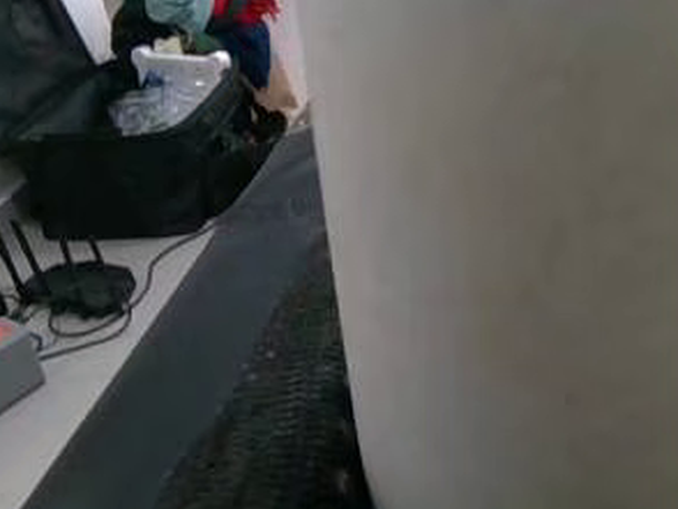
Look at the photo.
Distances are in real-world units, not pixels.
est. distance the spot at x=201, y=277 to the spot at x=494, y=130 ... 27.7 cm.
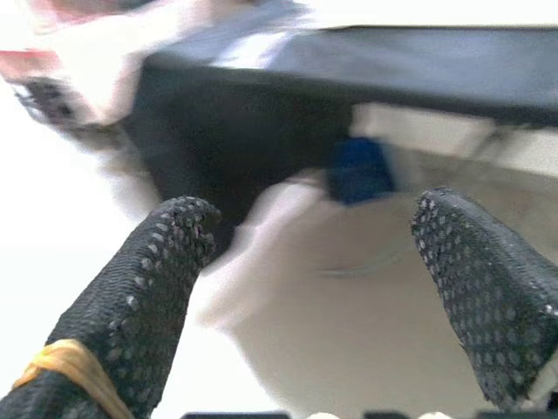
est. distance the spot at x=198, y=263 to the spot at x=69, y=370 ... 3.7 cm.
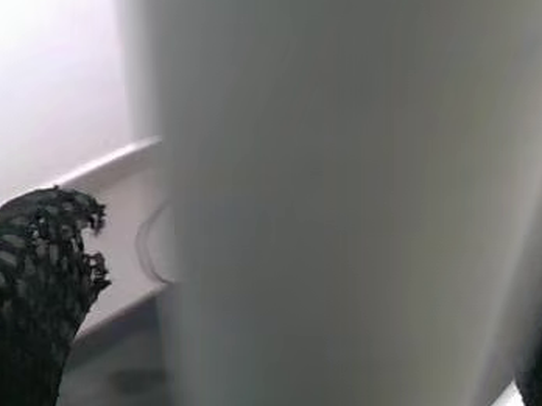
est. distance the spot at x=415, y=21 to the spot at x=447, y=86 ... 0.7 cm.
